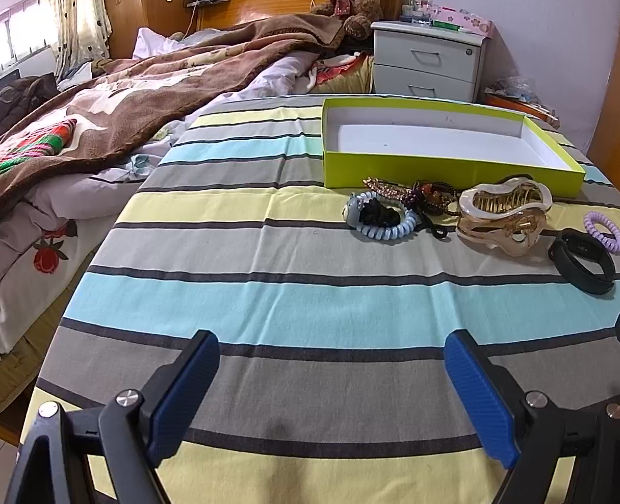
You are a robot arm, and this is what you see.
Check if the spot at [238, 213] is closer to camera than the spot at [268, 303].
no
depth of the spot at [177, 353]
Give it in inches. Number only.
6.2
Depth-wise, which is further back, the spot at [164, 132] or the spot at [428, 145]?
spot at [164, 132]
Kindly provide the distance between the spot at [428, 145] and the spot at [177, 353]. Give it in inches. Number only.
12.0
